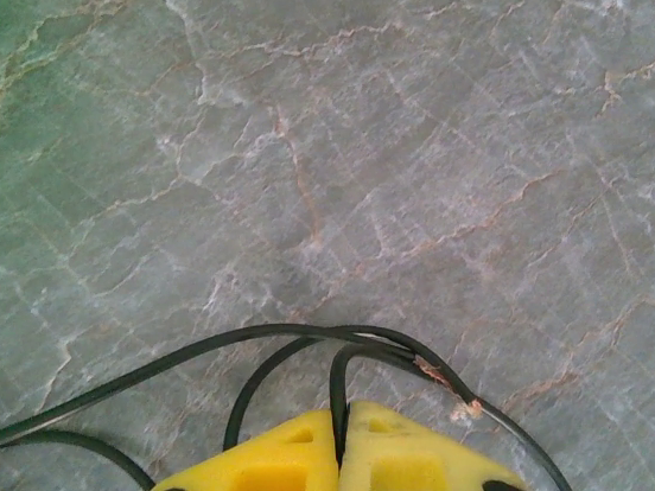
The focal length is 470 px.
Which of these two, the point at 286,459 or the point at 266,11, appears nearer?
the point at 286,459

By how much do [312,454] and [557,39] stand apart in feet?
0.494

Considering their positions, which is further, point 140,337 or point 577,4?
point 577,4

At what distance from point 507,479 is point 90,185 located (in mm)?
128

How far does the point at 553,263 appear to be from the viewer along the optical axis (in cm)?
14.5

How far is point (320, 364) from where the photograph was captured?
13.6cm

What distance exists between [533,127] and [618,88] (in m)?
0.034

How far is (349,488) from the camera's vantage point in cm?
6.1

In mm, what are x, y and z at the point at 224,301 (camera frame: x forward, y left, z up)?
(136, 30, -16)

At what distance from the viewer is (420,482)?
0.234 feet

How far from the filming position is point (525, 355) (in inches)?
5.57

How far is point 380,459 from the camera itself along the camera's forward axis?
0.226 ft

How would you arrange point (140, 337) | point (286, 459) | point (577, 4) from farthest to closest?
1. point (577, 4)
2. point (140, 337)
3. point (286, 459)

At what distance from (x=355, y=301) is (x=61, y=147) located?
0.096 meters

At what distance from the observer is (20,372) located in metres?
0.130

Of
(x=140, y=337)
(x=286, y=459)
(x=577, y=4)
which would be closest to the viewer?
(x=286, y=459)

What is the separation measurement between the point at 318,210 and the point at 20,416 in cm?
10.1

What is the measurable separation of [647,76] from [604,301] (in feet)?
0.255

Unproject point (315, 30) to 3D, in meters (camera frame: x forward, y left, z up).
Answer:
(0.145, 0.004, 0.066)

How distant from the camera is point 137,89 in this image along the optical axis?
0.457 ft

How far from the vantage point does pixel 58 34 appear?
5.47 inches

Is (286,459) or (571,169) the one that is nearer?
(286,459)

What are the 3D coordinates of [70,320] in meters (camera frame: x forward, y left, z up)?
(0.132, 0.072, -0.021)
